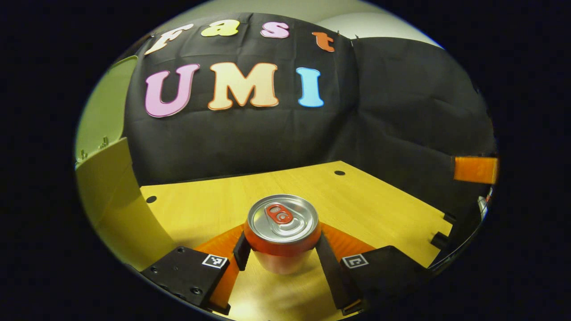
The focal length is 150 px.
**Question:** I'd like to know which is nearer the camera: the wooden desktop located at x=365, y=209 or the red pop can located at x=283, y=225.
**Answer:** The red pop can

**Question:** closer one? the point at x=275, y=212 / the point at x=207, y=123
**Answer:** The point at x=275, y=212

**Question:** Would you say the point at x=250, y=151 or the point at x=221, y=94 is farther from the camera?
**Answer:** The point at x=250, y=151

**Question:** From the point at x=275, y=212, how far is the wooden desktop located at x=365, y=209? Write numbers in words.
**Answer:** Thirty-nine centimetres

**Question:** From the point at x=326, y=170, how far is the red pop can located at x=283, y=225? Write numbers in words.
**Answer:** Sixty centimetres

**Question:** Tell me the distance from the viewpoint to the point at x=326, y=170. Write numbers in words.
**Answer:** Sixty-six centimetres

**Question:** please estimate depth for the point at x=321, y=244
Write numbers in words.
**Answer:** Ten centimetres

